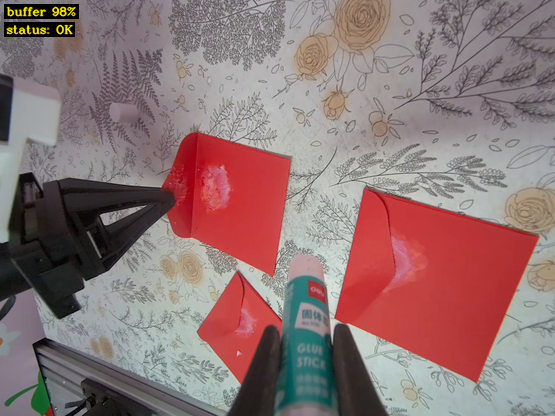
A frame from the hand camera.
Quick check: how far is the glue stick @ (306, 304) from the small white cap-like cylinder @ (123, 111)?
The distance separating the glue stick @ (306, 304) and the small white cap-like cylinder @ (123, 111) is roughly 0.31 m.
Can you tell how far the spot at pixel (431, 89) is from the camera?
Looking through the camera, the spot at pixel (431, 89) is about 0.15 m away.
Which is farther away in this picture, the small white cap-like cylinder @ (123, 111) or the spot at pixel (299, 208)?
Between the spot at pixel (299, 208) and the small white cap-like cylinder @ (123, 111), the one that lies farther from the camera is the small white cap-like cylinder @ (123, 111).
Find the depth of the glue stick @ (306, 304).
The camera's distance to the glue stick @ (306, 304) comes out to 0.09 m.
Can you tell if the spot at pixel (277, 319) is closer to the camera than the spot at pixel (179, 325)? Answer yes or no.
yes
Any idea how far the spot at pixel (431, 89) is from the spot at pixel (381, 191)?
Measured in 3D, the distance from the spot at pixel (431, 89) to the spot at pixel (381, 191) is 0.07 m.
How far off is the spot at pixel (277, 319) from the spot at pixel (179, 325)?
The spot at pixel (277, 319) lies at a distance from the spot at pixel (179, 325) of about 0.16 m.
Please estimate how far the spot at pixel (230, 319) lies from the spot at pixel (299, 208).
The segment joining the spot at pixel (230, 319) and the spot at pixel (299, 208) has a length of 0.15 m.
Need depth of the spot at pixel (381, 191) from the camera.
Measured from the camera, the spot at pixel (381, 191) is 0.18 m away.
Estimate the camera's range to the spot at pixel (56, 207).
The spot at pixel (56, 207) sits 0.19 m from the camera.
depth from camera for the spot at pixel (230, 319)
The spot at pixel (230, 319) sits 0.29 m from the camera.
